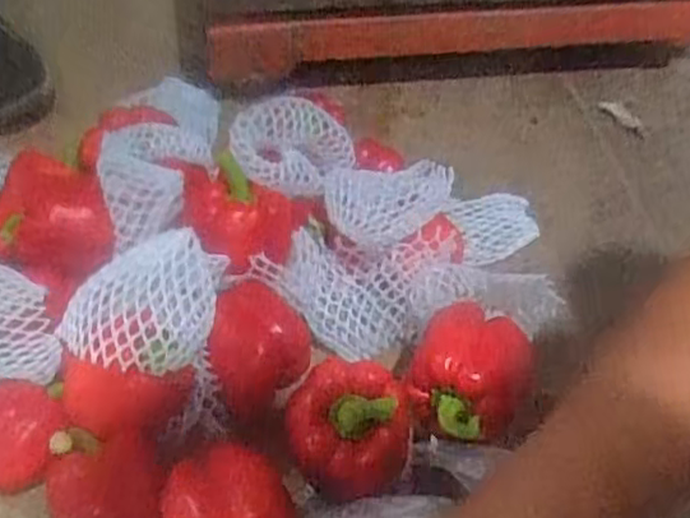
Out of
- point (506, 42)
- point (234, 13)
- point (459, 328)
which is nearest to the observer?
point (459, 328)

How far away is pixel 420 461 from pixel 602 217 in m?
0.354

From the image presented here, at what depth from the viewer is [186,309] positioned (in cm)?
52.4

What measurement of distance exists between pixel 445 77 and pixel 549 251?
263 millimetres

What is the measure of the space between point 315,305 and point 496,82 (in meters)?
0.431

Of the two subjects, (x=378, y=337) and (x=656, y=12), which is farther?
(x=656, y=12)

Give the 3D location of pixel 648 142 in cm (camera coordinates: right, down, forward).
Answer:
(34.0, -13.1, 87.3)

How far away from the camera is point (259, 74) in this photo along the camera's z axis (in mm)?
865

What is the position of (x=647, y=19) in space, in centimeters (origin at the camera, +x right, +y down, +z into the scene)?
(35.1, -27.8, 90.3)

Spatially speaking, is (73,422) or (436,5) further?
(436,5)

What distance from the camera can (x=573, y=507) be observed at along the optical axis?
0.998ft

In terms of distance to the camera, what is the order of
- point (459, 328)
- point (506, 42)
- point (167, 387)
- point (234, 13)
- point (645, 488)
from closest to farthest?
point (645, 488), point (167, 387), point (459, 328), point (234, 13), point (506, 42)

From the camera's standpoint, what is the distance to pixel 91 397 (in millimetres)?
536

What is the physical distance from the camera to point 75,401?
1.759ft

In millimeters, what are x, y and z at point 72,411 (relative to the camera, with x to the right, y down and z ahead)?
(-198, 111, 542)

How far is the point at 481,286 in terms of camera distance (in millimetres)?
638

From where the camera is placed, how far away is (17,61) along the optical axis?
80.3cm

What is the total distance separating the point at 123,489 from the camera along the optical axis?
51.1 centimetres

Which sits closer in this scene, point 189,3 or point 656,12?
point 189,3

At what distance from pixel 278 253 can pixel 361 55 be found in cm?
33.1

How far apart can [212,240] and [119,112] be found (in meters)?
0.223

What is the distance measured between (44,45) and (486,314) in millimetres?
560

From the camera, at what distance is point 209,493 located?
50.5 centimetres
